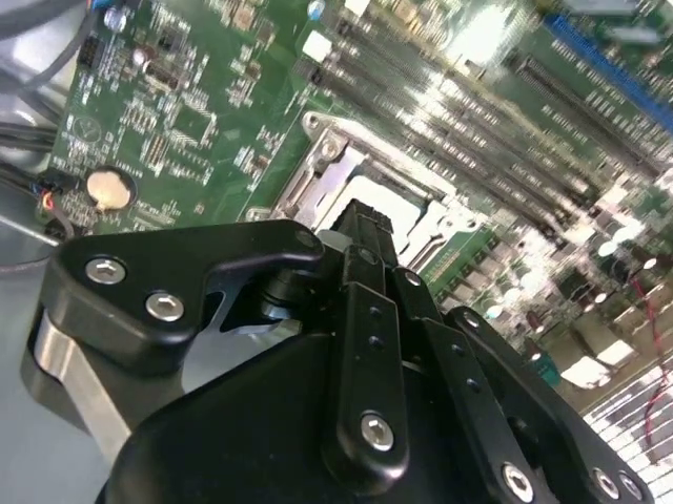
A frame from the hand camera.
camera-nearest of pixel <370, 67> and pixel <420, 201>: Pixel <370, 67>.
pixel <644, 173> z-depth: 18.9 cm.
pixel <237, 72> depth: 17.7 cm.
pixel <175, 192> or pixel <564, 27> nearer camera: Pixel <564, 27>.
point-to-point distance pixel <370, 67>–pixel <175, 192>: 11.0 cm.
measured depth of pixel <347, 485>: 6.1 cm.
